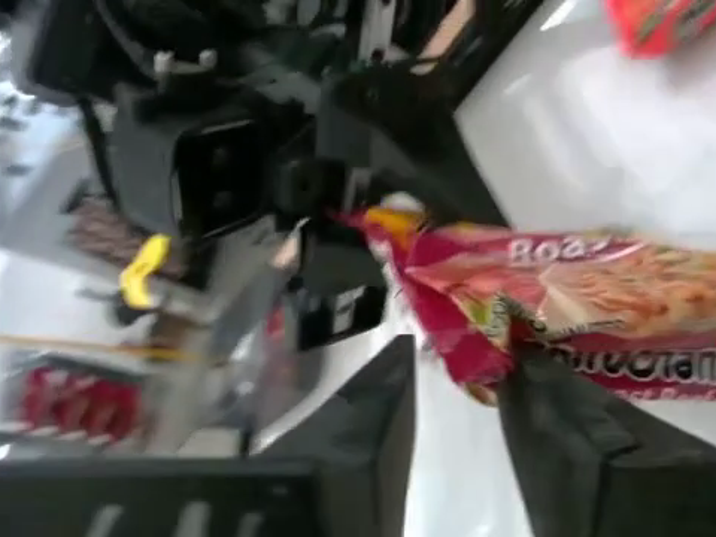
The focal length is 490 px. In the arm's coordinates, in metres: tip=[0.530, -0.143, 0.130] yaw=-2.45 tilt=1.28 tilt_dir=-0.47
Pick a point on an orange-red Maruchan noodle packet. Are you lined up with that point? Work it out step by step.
Orange-red Maruchan noodle packet: at (679, 322)
Going straight down, the gripper lands at: (464, 356)
Gap right in the picture ≈ 0.034 m
Gap up in the picture ≈ 0.004 m
Picture right, in the arm's axes = (cos(yaw), sin(yaw)) = (cos(-2.45), sin(-2.45)) = (-0.770, -0.638)
Picture up, in the arm's axes = (-sin(yaw), cos(yaw)) = (0.638, -0.770)
Move = gap right * picture right + gap up * picture up = 0.034 * (-0.770, -0.638) + 0.004 * (0.638, -0.770) = (-0.024, -0.025) m
Target = tip + move = (0.530, -0.143) + (-0.024, -0.025) = (0.506, -0.168) m
Distance to move = sqrt((-0.024)^2 + (-0.025)^2) = 0.035 m
Lined up (within 0.02 m)? 0.035 >= 0.02, so no
